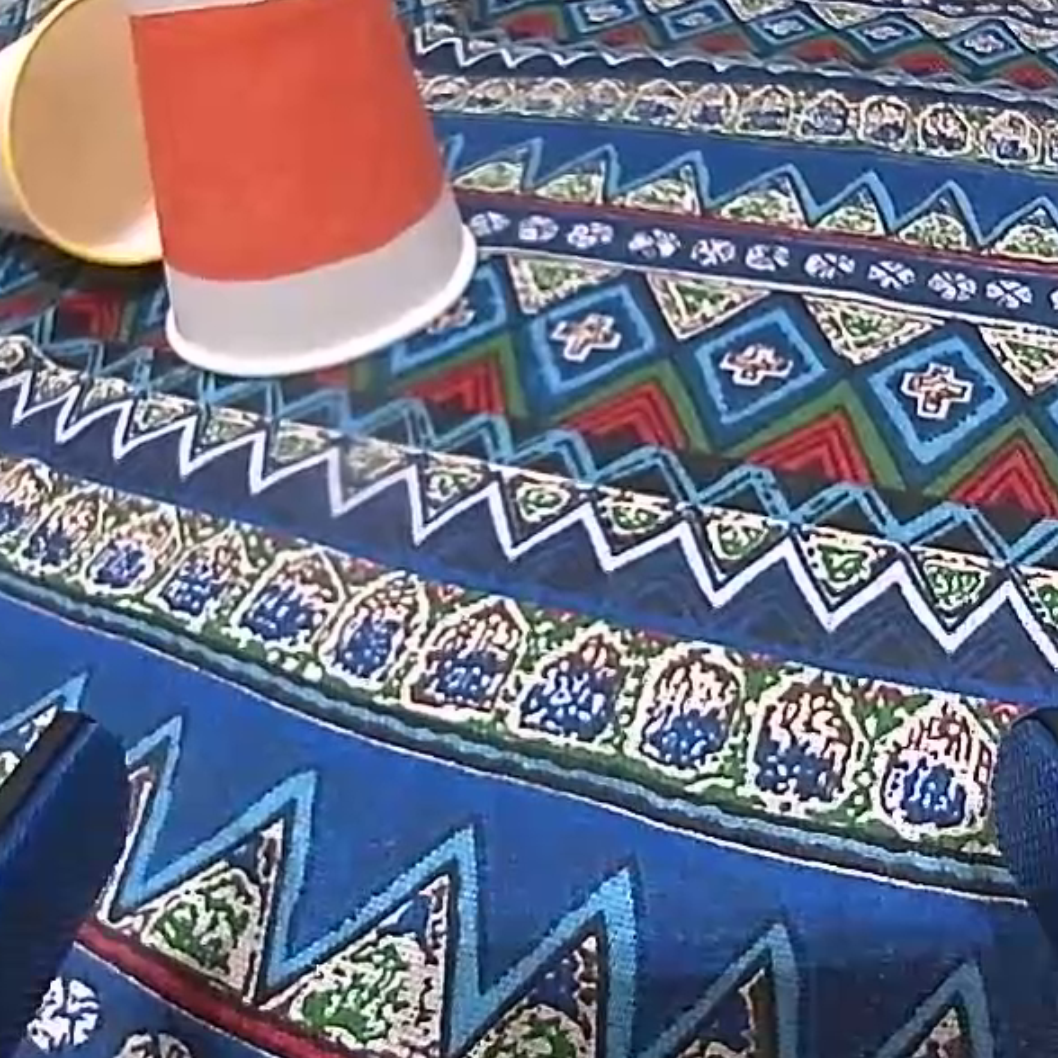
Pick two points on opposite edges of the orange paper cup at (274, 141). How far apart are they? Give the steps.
Physical span ≈ 6.0 cm
Endpoints: (150, 173), (423, 105)
Span in pixels = √((423 − 150)² + (173 − 105)²) = 281 px
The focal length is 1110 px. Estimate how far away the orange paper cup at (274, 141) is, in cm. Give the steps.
Depth = focal length × physical span / span in pixels = 1110 × 6.0 / 281 = 23.7 cm
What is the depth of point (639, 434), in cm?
21.1
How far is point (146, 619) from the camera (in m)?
0.185
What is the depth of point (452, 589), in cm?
18.4
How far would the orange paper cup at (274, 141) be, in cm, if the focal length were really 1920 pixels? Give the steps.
Depth = focal length × physical span / span in pixels = 1920 × 6.0 / 281 = 41.0 cm
